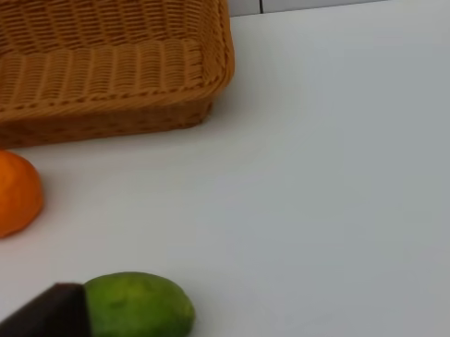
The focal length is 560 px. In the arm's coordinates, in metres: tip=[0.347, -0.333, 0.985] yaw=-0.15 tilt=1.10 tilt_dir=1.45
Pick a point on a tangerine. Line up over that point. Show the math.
Tangerine: pixel (8, 194)
Going straight down, the gripper lands: below the image
Gap right in the image ≈ -0.232 m
Gap up in the image ≈ 0.215 m
Image right, in the arm's axes = (cos(yaw), sin(yaw)) = (cos(-0.15), sin(-0.15)) = (0.989, -0.149)
Image up, in the arm's axes = (-sin(yaw), cos(yaw)) = (0.149, 0.989)
Move = gap right · image right + gap up · image up = -0.232 · (0.989, -0.149) + 0.215 · (0.149, 0.989) = (-0.197, 0.247) m
Goal = tip + move = (0.347, -0.333) + (-0.197, 0.247) = (0.150, -0.086) m
Length of the move = √((-0.197)² + 0.247²) = 0.316 m
Lined up before moving (within 0.02 m)? 0.316 ≥ 0.02, so no
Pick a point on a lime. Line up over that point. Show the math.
Lime: pixel (140, 318)
Going straight down, the gripper lands: below the image
Gap right in the image ≈ -0.105 m
Gap up in the image ≈ 0.099 m
Image right, in the arm's axes = (cos(yaw), sin(yaw)) = (cos(-0.15), sin(-0.15)) = (0.989, -0.149)
Image up, in the arm's axes = (-sin(yaw), cos(yaw)) = (0.149, 0.989)
Move = gap right · image right + gap up · image up = -0.105 · (0.989, -0.149) + 0.099 · (0.149, 0.989) = (-0.089, 0.114) m
Goal = tip + move = (0.347, -0.333) + (-0.089, 0.114) = (0.258, -0.219) m
Length of the move = √((-0.089)² + 0.114²) = 0.145 m
Lined up before moving (within 0.02 m)? 0.145 ≥ 0.02, so no
